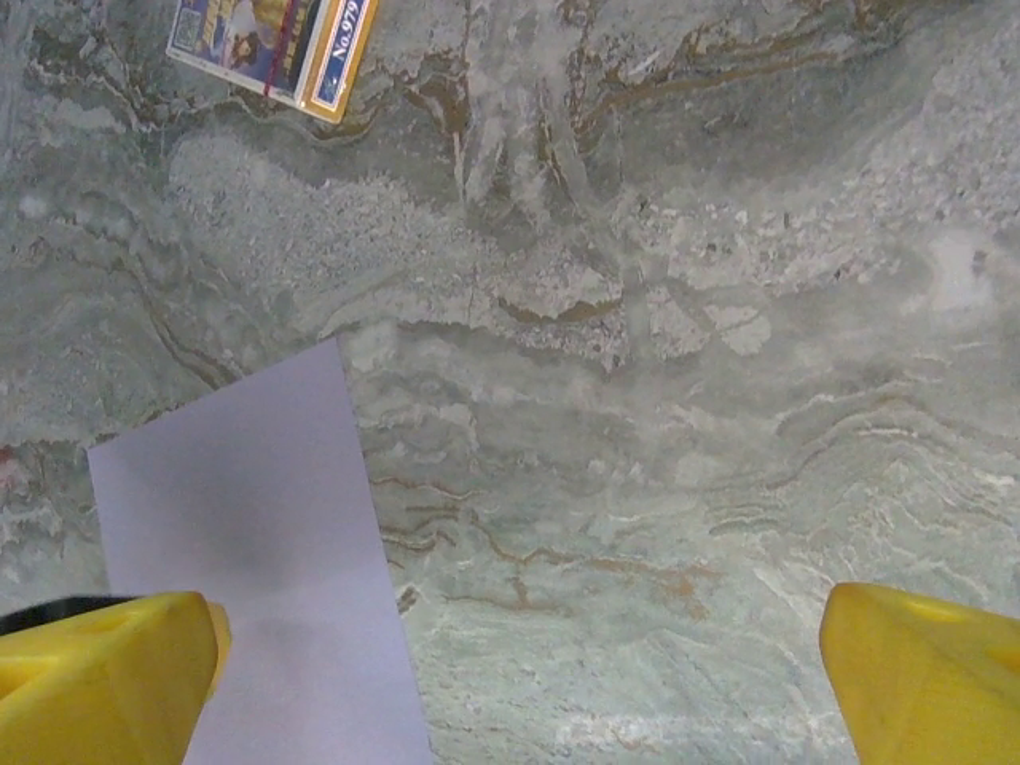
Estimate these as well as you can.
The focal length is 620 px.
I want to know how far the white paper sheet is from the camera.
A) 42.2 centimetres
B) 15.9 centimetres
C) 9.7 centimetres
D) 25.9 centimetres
D
